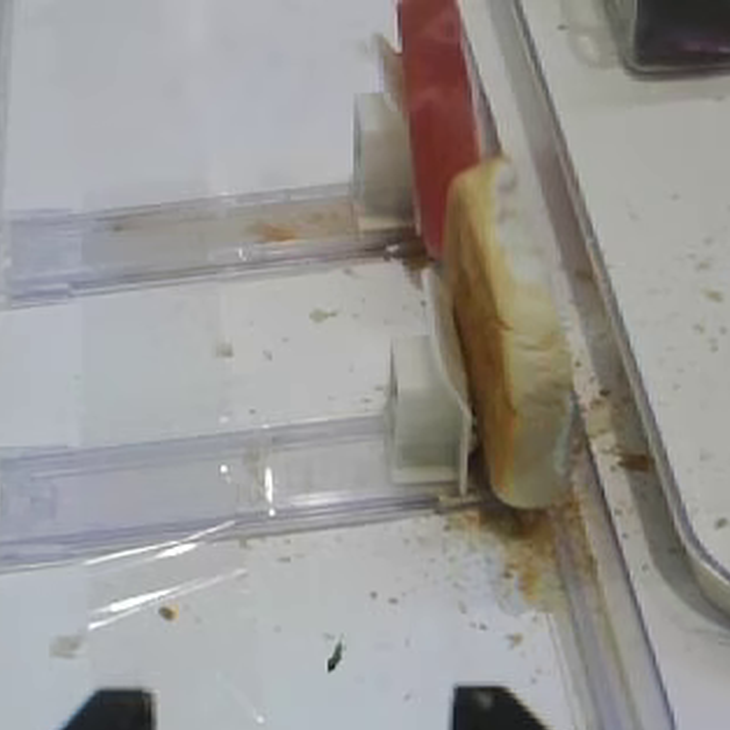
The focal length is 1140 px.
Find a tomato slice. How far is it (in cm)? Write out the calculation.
Pixel: (438, 94)
Opposite edges: (410, 131), (477, 122)
Size in pixels = sqrt((477 - 410)**2 + (131 - 122)**2) = 68 px
Physical size ~ 1.9 cm
Depth = focal length * physical size / size in pixels = 1140 * 1.9 / 68 = 31.9 cm
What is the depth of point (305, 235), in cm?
38.6
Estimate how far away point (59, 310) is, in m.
0.374
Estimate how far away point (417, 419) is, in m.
0.300
